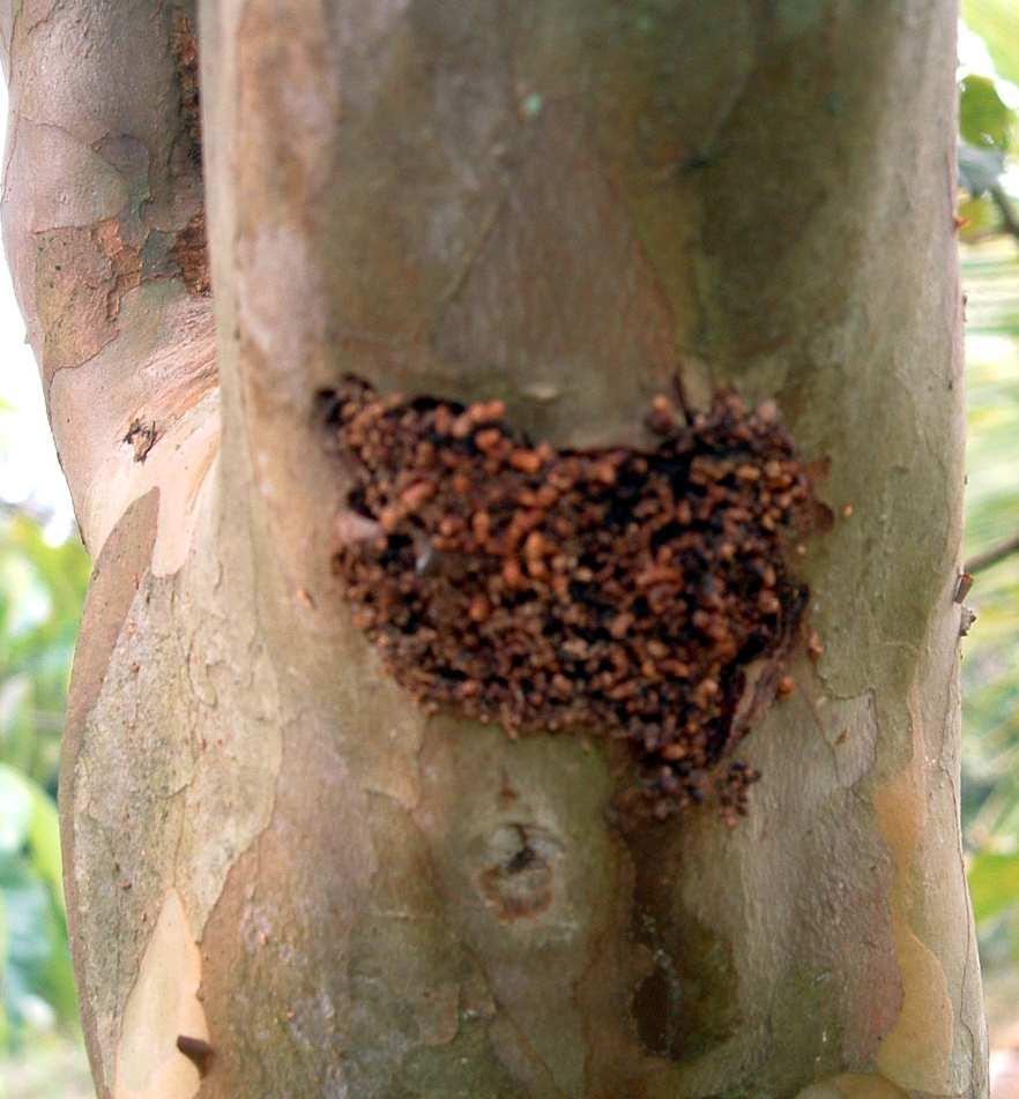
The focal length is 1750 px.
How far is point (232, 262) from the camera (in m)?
0.356
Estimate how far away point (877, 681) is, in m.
0.392
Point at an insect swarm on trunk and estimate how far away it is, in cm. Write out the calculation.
Location: (575, 575)
Endpoints: (347, 499), (787, 644)
Span in pixels = √((787 − 347)² + (644 − 499)²) = 463 px
Real span ≈ 9.5 cm
Distance = focal length × real span / span in pixels = 1750 × 9.5 / 463 = 35.9 cm
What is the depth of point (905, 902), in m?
0.405
